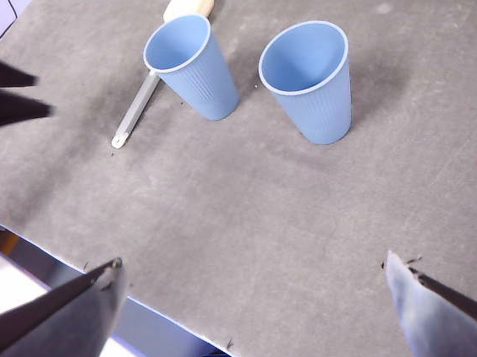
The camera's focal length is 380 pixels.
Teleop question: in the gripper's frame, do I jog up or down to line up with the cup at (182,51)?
up

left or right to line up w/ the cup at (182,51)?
left

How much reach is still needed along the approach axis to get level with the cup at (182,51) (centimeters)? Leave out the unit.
37.3

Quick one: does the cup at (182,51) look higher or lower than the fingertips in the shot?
higher

